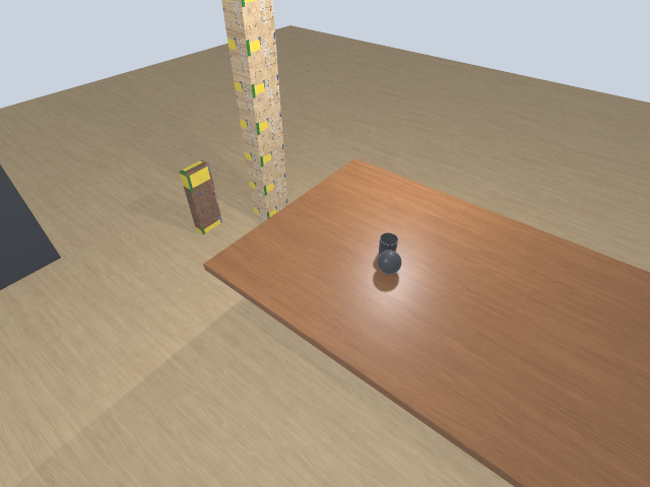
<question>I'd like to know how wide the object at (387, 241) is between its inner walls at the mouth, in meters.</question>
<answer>0.06 m</answer>
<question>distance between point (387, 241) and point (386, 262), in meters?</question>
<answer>0.13 m</answer>
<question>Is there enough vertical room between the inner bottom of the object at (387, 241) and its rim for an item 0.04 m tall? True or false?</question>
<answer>True</answer>
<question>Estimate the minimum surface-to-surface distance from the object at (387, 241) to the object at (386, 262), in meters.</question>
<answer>0.01 m</answer>
